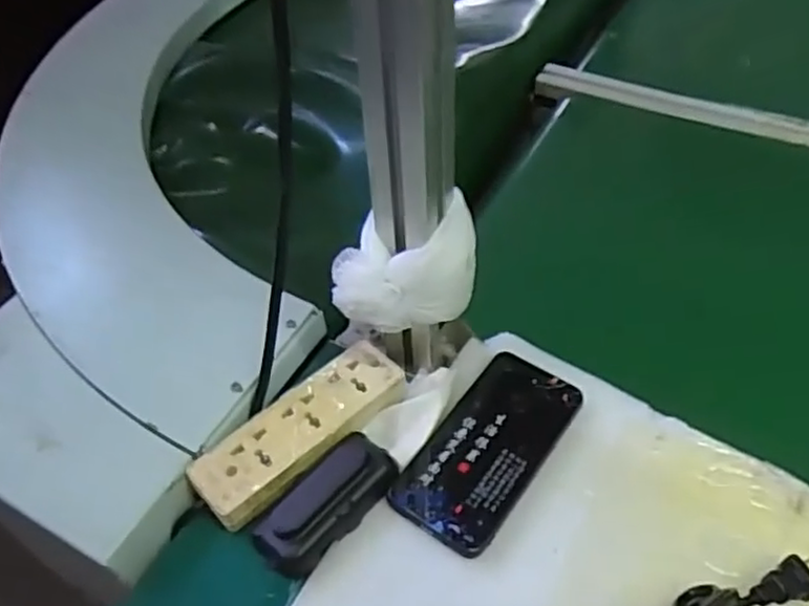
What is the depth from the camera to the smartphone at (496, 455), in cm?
51.4
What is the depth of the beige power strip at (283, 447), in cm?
52.8
